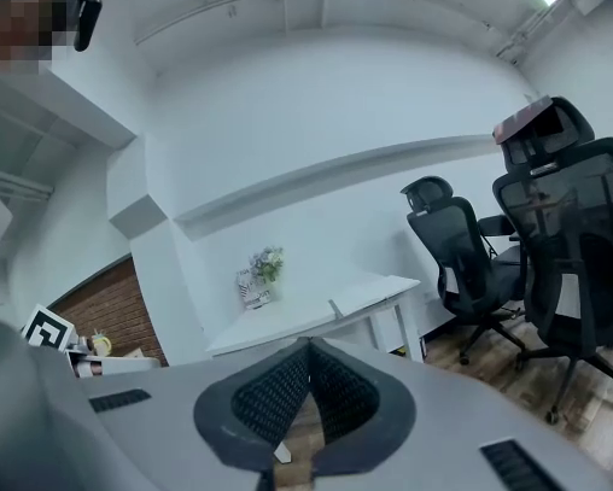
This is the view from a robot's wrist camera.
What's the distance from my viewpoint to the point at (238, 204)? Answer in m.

1.213 m

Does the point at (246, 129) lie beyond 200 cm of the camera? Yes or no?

No

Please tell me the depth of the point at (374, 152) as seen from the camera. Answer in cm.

115.0 cm

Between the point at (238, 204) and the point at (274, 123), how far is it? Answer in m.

0.607 m

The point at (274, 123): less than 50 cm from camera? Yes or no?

No

